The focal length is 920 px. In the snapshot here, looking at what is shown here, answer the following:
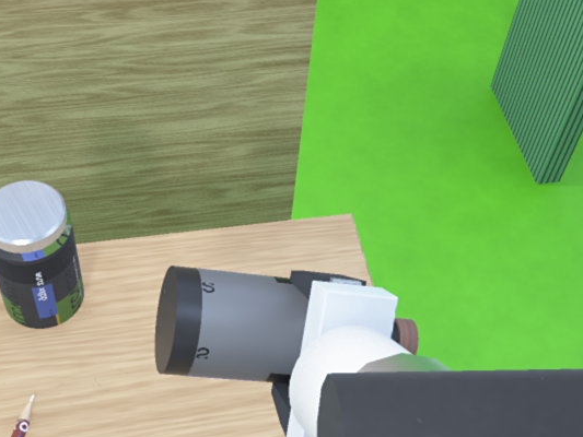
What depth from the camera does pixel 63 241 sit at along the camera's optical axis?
0.70 meters

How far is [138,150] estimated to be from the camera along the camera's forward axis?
1.09 m

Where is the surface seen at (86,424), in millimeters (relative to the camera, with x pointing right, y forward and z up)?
(-160, 720, -161)

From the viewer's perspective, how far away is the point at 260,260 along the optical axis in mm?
829

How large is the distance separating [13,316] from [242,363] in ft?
0.94

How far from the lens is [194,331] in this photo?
538 mm

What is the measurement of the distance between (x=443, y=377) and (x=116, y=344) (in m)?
0.46

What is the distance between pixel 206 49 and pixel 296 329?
503 mm

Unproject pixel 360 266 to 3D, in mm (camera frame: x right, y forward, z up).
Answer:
(62, 834, -43)

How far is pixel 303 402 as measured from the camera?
0.46 meters

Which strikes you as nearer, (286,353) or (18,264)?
(286,353)

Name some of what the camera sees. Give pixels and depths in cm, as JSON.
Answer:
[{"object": "jar", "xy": [33, 254], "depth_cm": 68.8}, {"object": "bottle", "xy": [236, 326], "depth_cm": 54.6}]

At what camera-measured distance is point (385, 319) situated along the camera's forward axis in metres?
0.49

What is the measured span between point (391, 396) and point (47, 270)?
16.92 inches

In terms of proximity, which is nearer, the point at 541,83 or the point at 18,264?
the point at 18,264

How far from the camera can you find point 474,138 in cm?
179.7

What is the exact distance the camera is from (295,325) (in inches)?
21.95
